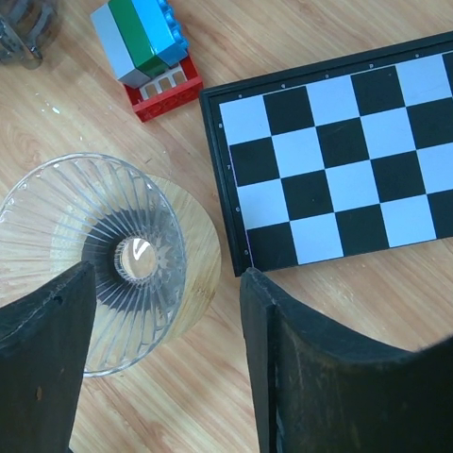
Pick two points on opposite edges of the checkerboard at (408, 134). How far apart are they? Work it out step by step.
True size ≈ 15.6 cm
Edges: (391, 47), (430, 239)
Size in the image = √((430 − 391)² + (239 − 47)²) = 196 px
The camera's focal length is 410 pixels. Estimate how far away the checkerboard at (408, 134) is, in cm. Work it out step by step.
Depth = focal length × true size / size in the image = 410 × 15.6 / 196 = 32.6 cm
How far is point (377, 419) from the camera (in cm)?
4.8
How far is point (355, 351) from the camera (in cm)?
7.0
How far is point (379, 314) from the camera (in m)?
0.350
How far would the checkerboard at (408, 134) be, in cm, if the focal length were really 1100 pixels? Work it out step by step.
Depth = focal length × true size / size in the image = 1100 × 15.6 / 196 = 87.6 cm
